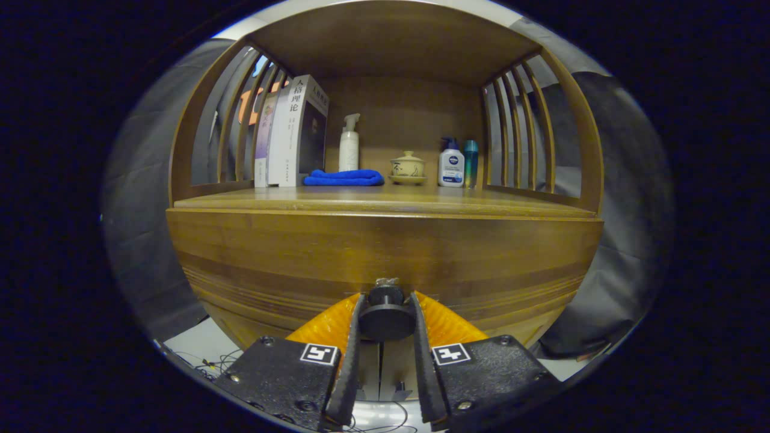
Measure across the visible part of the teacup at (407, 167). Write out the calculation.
Actual span: about 8.5 cm
Edges: (391, 167), (423, 168)
Apparent span = sqrt((423 - 391)^2 + (168 - 167)^2) = 32 px
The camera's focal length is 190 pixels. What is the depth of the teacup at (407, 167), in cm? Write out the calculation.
Depth = focal length * actual span / apparent span = 190 * 8.5 / 32 = 50.5 cm
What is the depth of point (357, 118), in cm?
47.6
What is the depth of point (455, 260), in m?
0.14
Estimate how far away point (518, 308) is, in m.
0.16
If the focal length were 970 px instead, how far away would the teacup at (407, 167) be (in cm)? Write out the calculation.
Depth = focal length * actual span / apparent span = 970 * 8.5 / 32 = 257.7 cm
